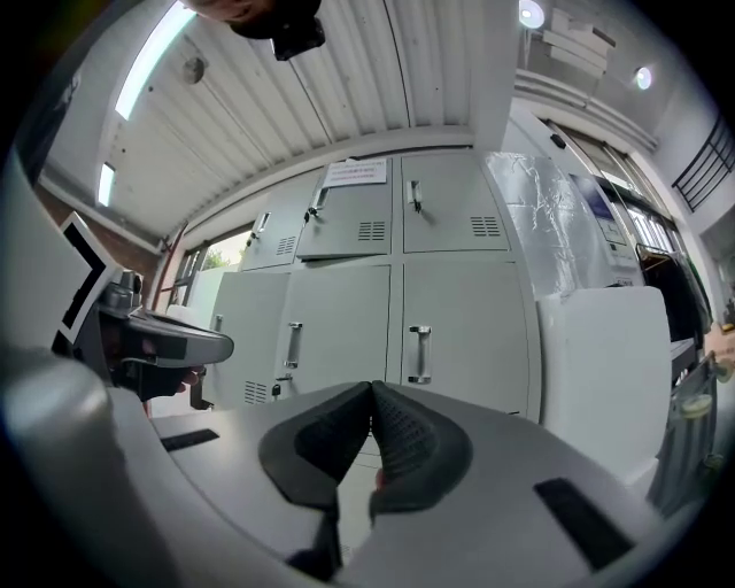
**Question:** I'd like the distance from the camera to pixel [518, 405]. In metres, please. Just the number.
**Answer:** 0.239

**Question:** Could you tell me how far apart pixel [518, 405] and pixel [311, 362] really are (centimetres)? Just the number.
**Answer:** 44.3

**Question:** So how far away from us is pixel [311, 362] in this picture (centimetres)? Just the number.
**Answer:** 37.2

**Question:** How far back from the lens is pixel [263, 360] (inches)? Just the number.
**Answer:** 16.1

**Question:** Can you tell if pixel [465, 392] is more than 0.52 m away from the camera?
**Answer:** No

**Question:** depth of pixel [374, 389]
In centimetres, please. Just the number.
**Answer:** 10.4

